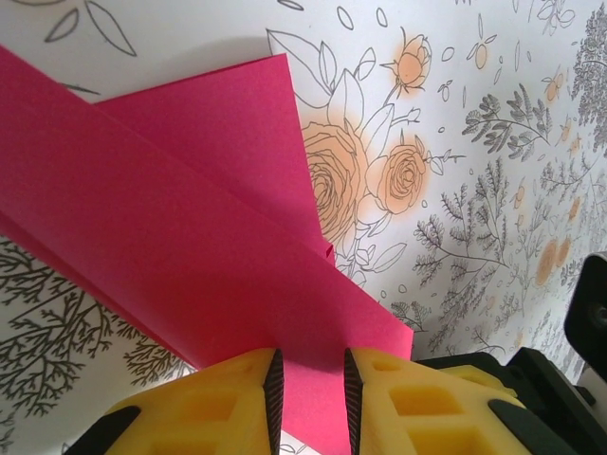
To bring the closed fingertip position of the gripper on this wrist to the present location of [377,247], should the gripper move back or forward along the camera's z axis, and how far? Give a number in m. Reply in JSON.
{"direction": "forward", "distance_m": 0.045}

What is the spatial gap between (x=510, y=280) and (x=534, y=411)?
119 mm

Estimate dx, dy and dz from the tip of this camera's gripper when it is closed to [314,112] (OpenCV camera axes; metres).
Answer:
(0.000, -0.067, 0.009)

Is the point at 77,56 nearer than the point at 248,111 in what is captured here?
Yes

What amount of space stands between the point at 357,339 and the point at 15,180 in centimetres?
7.9

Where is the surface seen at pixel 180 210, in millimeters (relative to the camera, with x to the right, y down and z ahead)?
(-23, -3, 67)

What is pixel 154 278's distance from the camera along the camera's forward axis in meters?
0.07

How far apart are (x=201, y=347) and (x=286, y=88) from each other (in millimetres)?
65

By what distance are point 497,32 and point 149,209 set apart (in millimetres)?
162

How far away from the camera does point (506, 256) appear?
0.23 metres

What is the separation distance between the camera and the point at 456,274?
0.19 metres

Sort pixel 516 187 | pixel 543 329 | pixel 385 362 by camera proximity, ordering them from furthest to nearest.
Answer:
pixel 543 329 > pixel 516 187 > pixel 385 362

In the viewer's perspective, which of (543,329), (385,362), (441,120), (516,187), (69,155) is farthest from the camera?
(543,329)

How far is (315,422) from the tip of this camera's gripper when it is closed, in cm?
2.9

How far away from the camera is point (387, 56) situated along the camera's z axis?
0.12 m

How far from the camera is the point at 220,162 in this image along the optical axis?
8.3cm

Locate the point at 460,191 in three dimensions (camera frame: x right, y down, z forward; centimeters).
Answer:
(7.0, -1.7, 16.9)

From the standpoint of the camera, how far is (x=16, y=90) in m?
0.06

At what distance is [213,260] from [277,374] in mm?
32

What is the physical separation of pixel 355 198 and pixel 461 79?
0.07m

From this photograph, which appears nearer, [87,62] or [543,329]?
[87,62]

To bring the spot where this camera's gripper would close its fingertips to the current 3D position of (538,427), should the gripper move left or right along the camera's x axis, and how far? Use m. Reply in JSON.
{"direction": "right", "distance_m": 0.034}

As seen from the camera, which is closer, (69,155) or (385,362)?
(69,155)

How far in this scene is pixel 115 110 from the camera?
7.0 cm

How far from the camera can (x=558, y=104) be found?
221 millimetres

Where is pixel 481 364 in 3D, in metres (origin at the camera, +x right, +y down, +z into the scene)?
(0.073, 0.057, 0.154)

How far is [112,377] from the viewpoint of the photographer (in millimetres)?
84
